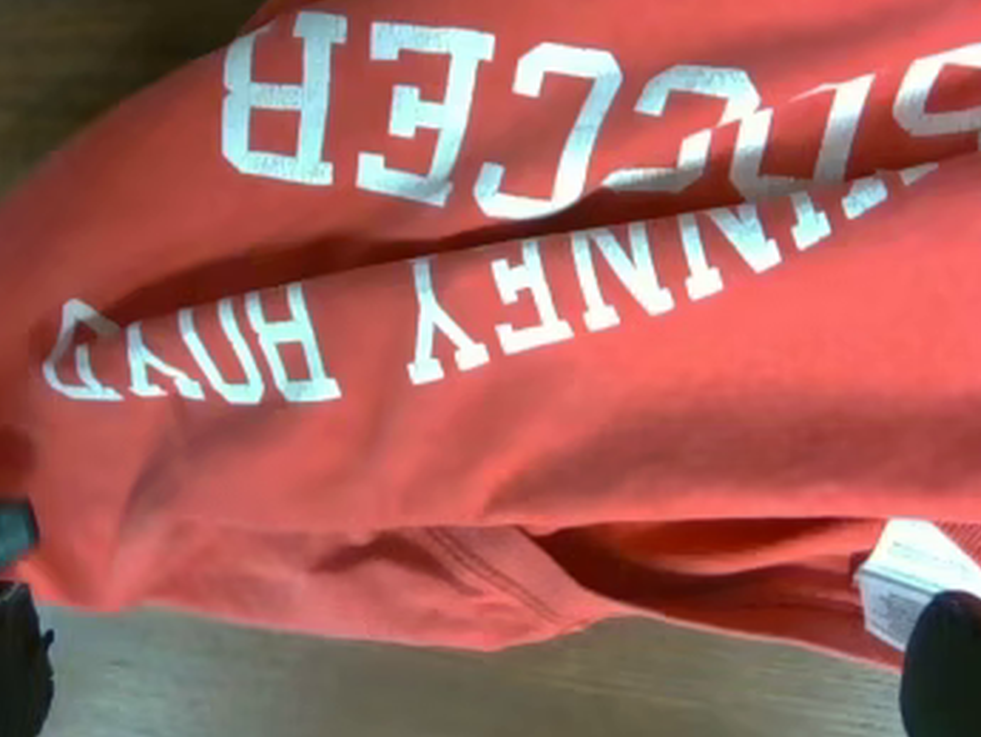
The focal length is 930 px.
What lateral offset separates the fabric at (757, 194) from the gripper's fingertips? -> Right: 77 mm.
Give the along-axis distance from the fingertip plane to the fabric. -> Around 174 mm.
